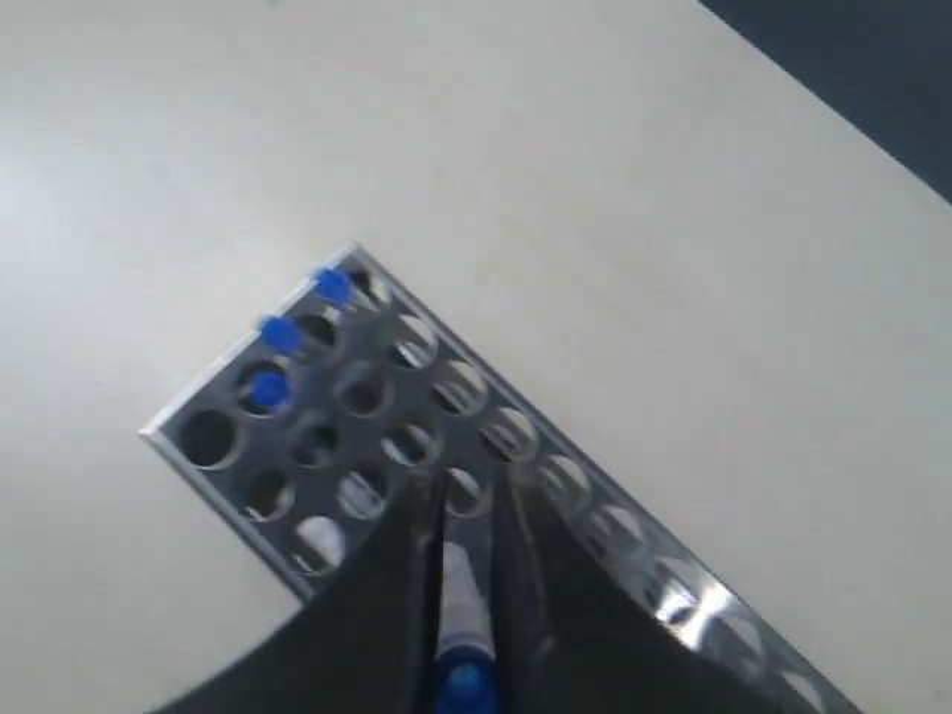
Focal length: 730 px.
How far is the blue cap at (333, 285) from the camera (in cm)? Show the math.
True span ≈ 1.2 cm
Edge pixels: (316, 284), (351, 288)
Span in the image = √((351 - 316)² + (288 - 284)²) = 35 px
Distance from the camera = focal length × true span / span in the image = 730 × 1.2 / 35 = 25.0 cm
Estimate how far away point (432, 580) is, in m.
0.093
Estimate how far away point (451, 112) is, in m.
0.417
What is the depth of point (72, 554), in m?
0.327
